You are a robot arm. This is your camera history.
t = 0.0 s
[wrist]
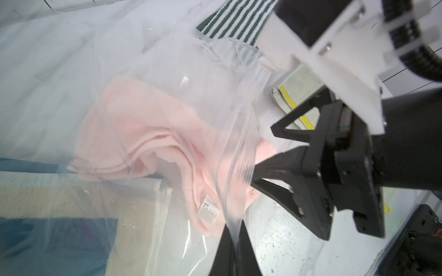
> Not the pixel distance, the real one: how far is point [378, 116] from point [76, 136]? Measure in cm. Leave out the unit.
34.6
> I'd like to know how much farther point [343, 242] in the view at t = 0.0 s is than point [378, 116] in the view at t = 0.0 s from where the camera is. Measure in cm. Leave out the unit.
20.7
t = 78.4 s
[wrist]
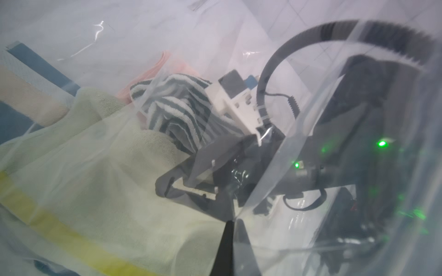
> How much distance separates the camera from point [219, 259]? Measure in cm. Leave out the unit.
6.4
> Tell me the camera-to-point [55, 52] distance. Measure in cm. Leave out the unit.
25.4
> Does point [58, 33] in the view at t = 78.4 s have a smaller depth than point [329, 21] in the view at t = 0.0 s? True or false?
False
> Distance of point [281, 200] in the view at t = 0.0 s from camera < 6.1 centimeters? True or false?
False
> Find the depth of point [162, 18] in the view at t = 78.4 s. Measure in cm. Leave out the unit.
37.1
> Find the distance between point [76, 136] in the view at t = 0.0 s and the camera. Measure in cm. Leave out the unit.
23.6
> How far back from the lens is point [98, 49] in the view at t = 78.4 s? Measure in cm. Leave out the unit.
28.5
